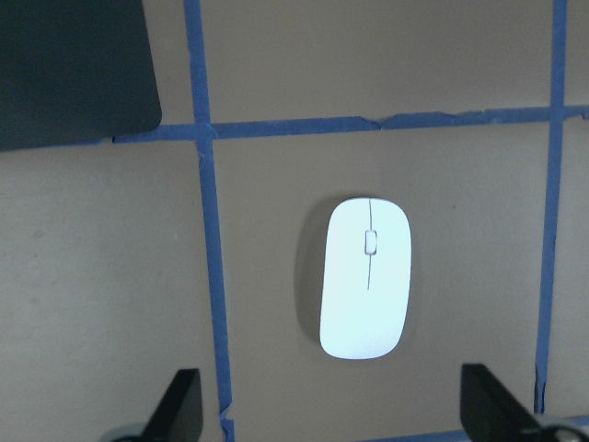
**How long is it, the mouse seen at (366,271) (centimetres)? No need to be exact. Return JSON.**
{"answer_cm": 11}

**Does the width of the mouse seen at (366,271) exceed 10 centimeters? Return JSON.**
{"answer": false}

